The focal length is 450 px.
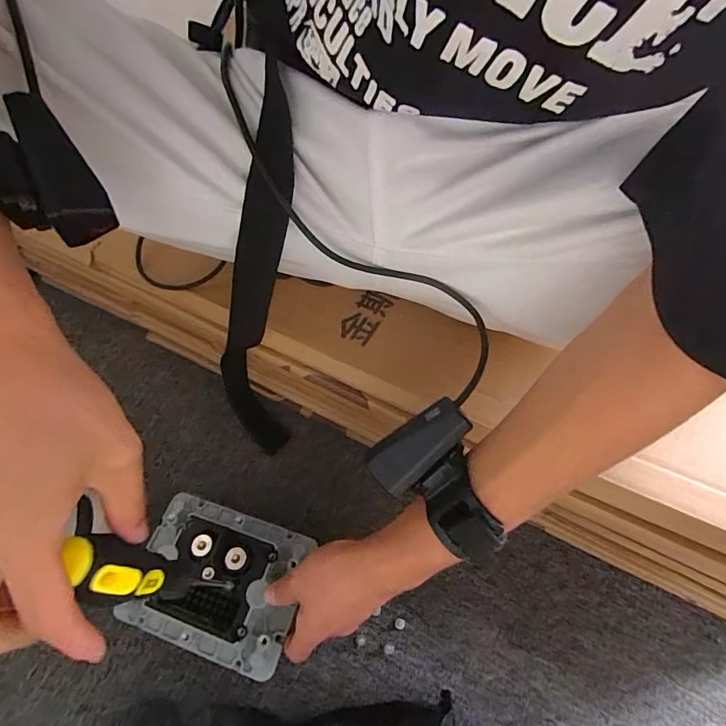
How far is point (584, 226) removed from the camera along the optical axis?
10.34 inches

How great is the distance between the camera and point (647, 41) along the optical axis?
14.8 cm

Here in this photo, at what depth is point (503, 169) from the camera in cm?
27.8

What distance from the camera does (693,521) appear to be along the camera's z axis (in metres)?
0.32

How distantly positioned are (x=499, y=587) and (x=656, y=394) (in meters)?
0.29

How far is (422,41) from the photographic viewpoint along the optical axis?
0.17m

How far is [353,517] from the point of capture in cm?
46.6

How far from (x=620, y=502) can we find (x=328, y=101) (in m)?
0.36

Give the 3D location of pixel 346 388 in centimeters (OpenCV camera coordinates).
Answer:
(-1.5, 2.4, 42.2)

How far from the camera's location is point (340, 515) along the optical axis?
1.538ft

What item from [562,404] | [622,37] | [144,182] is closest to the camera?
[622,37]

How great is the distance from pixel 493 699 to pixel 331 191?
0.43 m

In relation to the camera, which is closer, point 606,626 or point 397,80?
point 397,80

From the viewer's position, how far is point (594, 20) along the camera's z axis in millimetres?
147

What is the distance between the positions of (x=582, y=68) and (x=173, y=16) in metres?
0.43

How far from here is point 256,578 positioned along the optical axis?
38.5cm

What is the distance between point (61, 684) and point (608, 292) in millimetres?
554

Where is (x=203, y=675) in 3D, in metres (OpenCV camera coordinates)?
(-0.143, 0.280, 0.401)

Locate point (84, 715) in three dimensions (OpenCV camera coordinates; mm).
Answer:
(-244, 309, 390)

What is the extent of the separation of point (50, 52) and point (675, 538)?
0.53 meters

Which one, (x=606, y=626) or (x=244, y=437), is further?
(x=244, y=437)

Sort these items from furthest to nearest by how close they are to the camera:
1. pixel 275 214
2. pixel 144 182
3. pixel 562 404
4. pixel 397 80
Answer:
pixel 275 214 > pixel 144 182 > pixel 562 404 > pixel 397 80
